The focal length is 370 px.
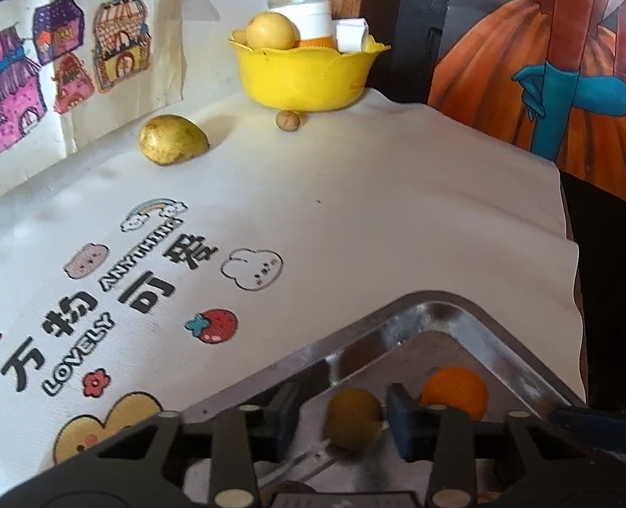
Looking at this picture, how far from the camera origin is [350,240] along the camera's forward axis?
278mm

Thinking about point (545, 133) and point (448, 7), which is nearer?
point (448, 7)

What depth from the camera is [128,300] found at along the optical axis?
0.222 m

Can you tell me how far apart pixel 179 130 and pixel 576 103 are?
2.374 ft

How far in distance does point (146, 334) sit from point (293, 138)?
0.286 metres

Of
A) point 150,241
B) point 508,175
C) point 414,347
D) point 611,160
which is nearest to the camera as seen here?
point 414,347

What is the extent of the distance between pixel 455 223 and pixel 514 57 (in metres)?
0.542

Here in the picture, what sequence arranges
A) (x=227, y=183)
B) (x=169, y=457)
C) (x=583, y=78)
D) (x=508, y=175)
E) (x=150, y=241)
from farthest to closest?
(x=583, y=78) > (x=508, y=175) > (x=227, y=183) > (x=150, y=241) > (x=169, y=457)

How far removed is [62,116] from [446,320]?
38.2 cm

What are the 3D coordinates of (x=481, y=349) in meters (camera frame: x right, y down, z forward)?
(0.099, 0.054, 0.196)

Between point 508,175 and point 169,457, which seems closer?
point 169,457

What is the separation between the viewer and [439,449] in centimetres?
7.2

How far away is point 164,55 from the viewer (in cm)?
38.0

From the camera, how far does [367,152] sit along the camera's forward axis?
39.5 centimetres

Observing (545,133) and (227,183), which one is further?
(545,133)

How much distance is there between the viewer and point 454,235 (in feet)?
0.960

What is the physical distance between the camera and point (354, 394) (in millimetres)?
159

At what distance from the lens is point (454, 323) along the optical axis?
0.685 feet

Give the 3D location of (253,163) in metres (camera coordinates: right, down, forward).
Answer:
(-0.061, -0.091, 0.362)

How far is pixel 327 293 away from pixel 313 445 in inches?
4.04

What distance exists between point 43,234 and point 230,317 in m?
0.208

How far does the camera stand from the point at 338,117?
474 millimetres

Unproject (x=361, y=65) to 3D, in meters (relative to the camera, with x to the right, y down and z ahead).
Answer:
(0.055, -0.239, 0.420)
